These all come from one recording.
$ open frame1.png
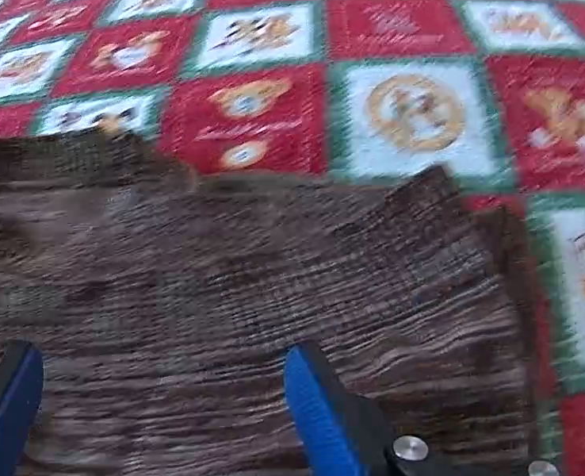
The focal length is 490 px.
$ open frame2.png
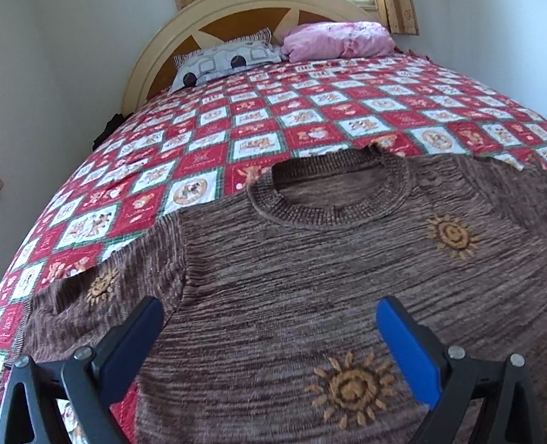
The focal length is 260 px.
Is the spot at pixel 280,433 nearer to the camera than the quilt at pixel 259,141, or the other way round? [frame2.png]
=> spot at pixel 280,433
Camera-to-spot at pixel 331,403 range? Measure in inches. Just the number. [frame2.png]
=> 4.9
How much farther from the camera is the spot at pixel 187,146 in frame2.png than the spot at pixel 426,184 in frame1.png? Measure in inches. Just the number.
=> 11.1
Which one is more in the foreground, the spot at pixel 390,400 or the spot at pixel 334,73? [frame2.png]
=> spot at pixel 390,400
